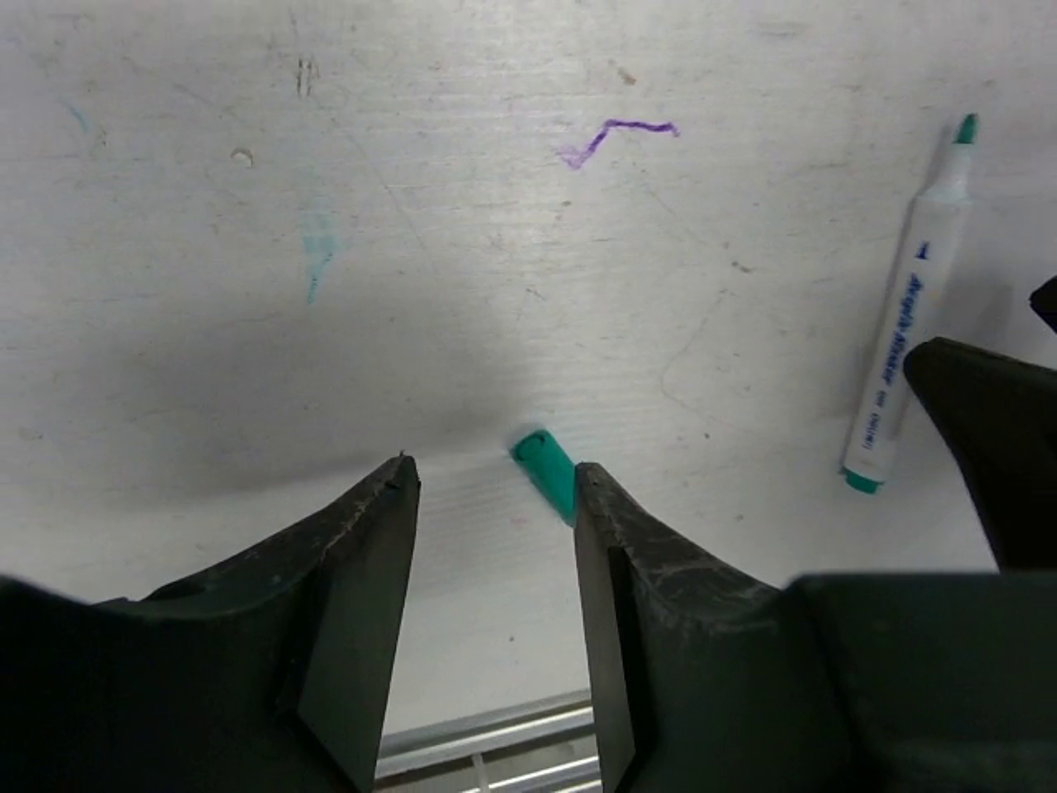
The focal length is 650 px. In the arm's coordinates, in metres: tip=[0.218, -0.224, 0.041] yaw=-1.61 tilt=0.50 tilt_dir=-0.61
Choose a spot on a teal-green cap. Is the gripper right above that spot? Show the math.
Teal-green cap: pixel (537, 453)
Going straight down, the gripper lands at: (469, 424)
Gap right in the image ≈ 0.017 m
Gap up in the image ≈ -0.008 m
Image right, in the arm's axes = (cos(yaw), sin(yaw)) = (cos(-1.61), sin(-1.61)) = (-0.039, -0.999)
Image up, in the arm's axes = (-sin(yaw), cos(yaw)) = (0.999, -0.039)
Move = gap right × image right + gap up × image up = 0.017 × (-0.039, -0.999) + (-0.008) × (0.999, -0.039) = (-0.009, -0.017) m
New position = tip + move = (0.218, -0.224) + (-0.009, -0.017) = (0.209, -0.241) m
Distance to move = √((-0.009)² + (-0.017)²) = 0.019 m
Lined up (within 0.02 m)? 0.019 < 0.02, so yes
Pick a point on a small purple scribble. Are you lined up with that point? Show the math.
Small purple scribble: pixel (573, 157)
Going straight down, the gripper lands at: (469, 424)
Gap right in the image ≈ 0.025 m
Gap up in the image ≈ 0.066 m
Image right, in the arm's axes = (cos(yaw), sin(yaw)) = (cos(-1.61), sin(-1.61)) = (-0.039, -0.999)
Image up, in the arm's axes = (-sin(yaw), cos(yaw)) = (0.999, -0.039)
Move = gap right × image right + gap up × image up = 0.025 × (-0.039, -0.999) + 0.066 × (0.999, -0.039) = (0.065, -0.028) m
New position = tip + move = (0.218, -0.224) + (0.065, -0.028) = (0.283, -0.252) m
Distance to move = √(0.065² + (-0.028)²) = 0.071 m
Lined up (within 0.02 m)? 0.071 ≥ 0.02, so no
